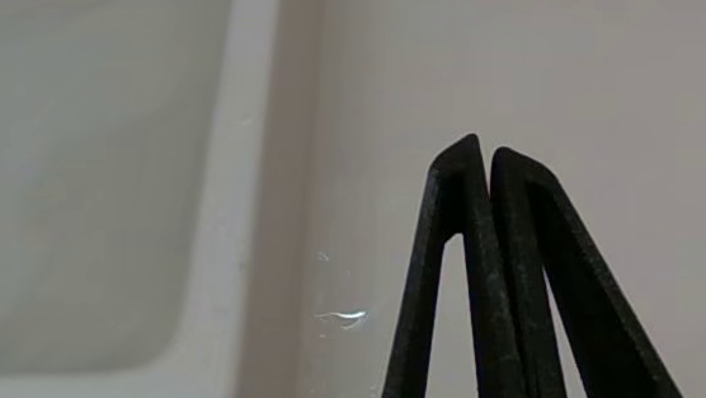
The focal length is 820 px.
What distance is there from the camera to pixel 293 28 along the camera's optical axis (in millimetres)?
266

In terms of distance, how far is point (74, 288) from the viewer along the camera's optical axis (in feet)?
0.996

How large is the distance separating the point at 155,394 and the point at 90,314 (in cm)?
12.7

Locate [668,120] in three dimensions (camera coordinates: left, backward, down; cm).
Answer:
(-11.4, -28.5, -2.8)

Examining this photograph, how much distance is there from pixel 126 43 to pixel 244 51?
143 mm

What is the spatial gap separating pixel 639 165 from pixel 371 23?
0.117 m

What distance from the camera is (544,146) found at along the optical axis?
28.2 cm

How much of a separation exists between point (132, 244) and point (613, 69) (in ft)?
0.619

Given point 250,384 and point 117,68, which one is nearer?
point 250,384

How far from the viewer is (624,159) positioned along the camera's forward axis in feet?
0.910

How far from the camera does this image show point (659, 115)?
286 mm

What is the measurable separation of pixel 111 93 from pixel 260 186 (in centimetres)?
16.1

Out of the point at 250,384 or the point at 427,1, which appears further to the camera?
the point at 427,1

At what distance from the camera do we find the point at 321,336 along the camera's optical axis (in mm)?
250

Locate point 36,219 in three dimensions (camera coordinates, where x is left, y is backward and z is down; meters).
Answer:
(0.121, -0.327, 0.008)

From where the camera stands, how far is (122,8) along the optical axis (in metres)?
0.376

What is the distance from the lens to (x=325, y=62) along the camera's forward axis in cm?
31.2

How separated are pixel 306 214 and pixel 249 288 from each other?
0.079 metres

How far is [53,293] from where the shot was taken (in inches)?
11.99

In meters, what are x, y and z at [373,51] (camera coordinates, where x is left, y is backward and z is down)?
(-0.009, -0.313, -0.056)
